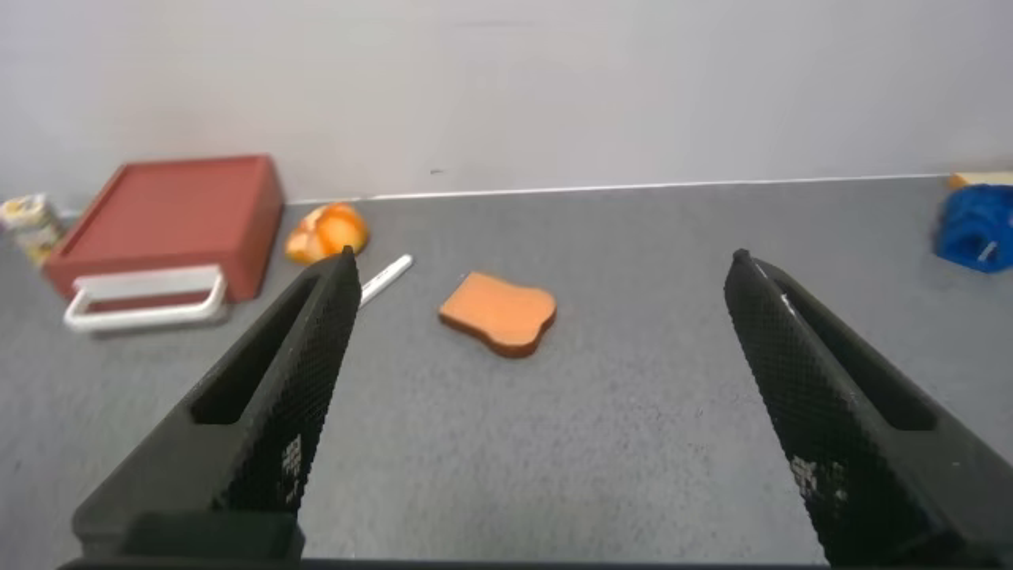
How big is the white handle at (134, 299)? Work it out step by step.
Real size ~ 15.6 cm
Edges: (69, 306), (223, 291)
Size in pixels = sqrt((223 - 69)**2 + (306 - 291)**2) = 155 px
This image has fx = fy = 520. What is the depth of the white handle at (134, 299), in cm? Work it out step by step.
Distance from the camera = focal length * real size / size in pixels = 520 * 15.6 / 155 = 52.3 cm
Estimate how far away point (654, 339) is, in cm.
56.9
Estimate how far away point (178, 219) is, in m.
0.605
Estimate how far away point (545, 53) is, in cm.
65.2
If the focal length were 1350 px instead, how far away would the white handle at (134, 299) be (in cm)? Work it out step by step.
Distance from the camera = focal length * real size / size in pixels = 1350 * 15.6 / 155 = 135.9 cm
